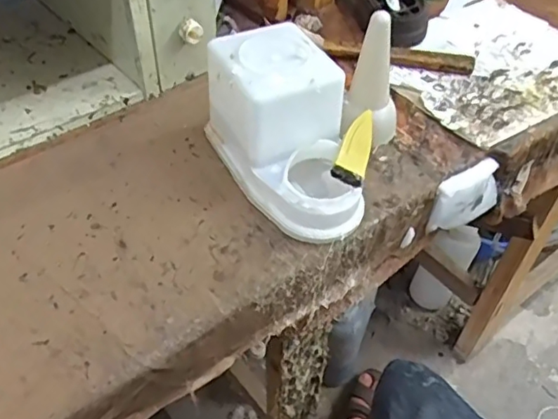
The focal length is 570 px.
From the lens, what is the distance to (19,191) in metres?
0.56

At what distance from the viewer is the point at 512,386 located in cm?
114.6

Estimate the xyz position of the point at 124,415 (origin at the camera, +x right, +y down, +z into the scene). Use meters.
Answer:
(-0.126, 0.168, 0.462)

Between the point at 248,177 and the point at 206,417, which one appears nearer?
the point at 248,177

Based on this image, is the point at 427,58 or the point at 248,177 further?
the point at 427,58

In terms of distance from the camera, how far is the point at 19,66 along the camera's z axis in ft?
2.29

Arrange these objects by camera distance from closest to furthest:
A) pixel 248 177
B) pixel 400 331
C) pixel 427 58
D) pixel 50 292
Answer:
pixel 50 292, pixel 248 177, pixel 427 58, pixel 400 331

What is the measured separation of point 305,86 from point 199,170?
6.03 inches

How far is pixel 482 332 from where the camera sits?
114.3 cm

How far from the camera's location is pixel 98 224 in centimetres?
53.8

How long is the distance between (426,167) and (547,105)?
18.3 cm

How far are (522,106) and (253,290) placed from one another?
398 mm

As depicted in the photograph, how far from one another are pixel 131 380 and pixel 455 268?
81.8cm

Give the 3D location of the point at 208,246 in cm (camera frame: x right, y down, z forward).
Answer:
(-6.5, 3.4, 52.5)

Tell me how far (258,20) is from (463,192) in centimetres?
39.7

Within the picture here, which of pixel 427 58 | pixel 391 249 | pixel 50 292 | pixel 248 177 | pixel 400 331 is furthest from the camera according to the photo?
pixel 400 331

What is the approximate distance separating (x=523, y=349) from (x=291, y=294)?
0.88 metres

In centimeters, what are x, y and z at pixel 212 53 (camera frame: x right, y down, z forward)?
(-6.5, -15.2, 55.5)

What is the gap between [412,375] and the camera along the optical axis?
2.178ft

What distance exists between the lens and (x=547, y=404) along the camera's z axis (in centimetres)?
112.0

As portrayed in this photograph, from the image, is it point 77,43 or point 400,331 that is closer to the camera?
point 77,43

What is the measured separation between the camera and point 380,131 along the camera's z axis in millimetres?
621

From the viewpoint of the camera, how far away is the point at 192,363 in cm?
47.9
